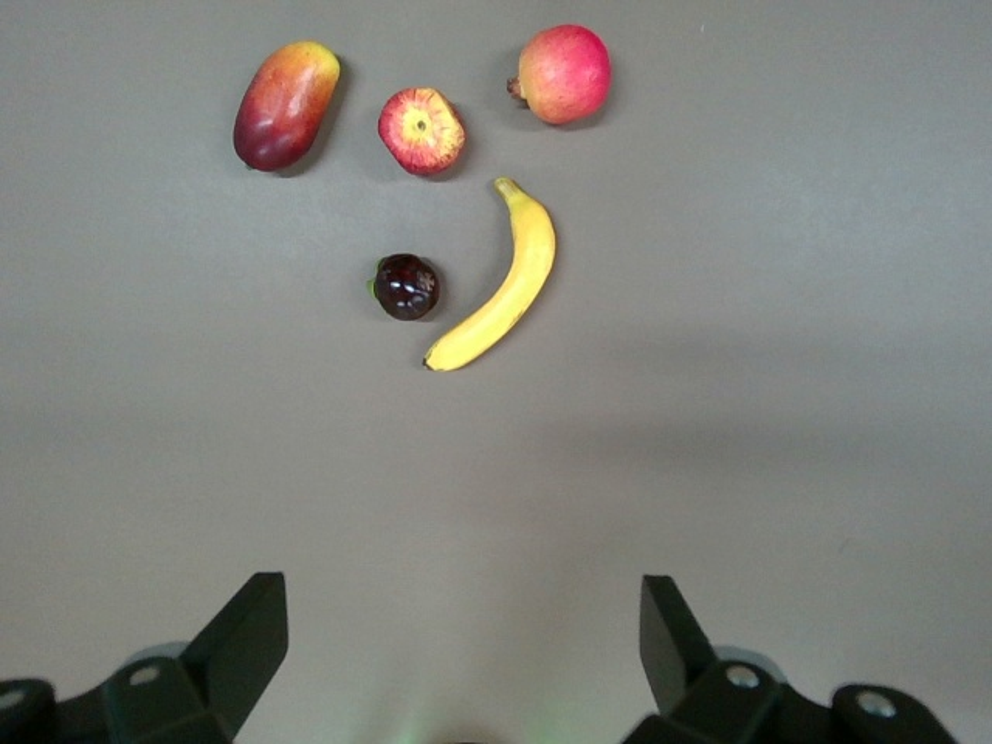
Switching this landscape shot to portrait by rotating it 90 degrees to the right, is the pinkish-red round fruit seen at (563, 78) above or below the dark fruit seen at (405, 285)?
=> Below
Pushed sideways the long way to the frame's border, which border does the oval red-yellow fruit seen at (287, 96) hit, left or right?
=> Right
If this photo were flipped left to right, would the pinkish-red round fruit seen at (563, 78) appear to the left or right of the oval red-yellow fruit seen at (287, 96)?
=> Left
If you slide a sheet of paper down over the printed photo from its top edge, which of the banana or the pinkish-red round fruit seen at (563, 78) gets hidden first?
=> The pinkish-red round fruit
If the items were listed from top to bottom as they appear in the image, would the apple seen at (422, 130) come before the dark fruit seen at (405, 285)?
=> Yes
